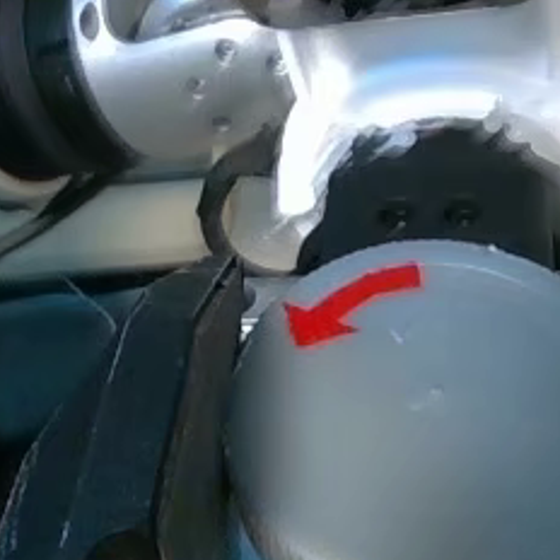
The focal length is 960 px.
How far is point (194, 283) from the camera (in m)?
0.11
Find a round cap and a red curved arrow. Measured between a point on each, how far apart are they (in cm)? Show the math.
Round cap: pixel (445, 447), depth ≈ 10.3 cm
Red curved arrow: pixel (315, 324), depth ≈ 11.6 cm
Gap in the image plane ≈ 1.9 cm
Depth gap = 11.6 - 10.3 = 1.3 cm
Total distance = sqrt(gap in the image plane^2 + depth gap^2) = sqrt(1.9^2 + 1.3^2) = 2.3 cm
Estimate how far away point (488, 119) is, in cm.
18.2
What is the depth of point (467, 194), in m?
0.17
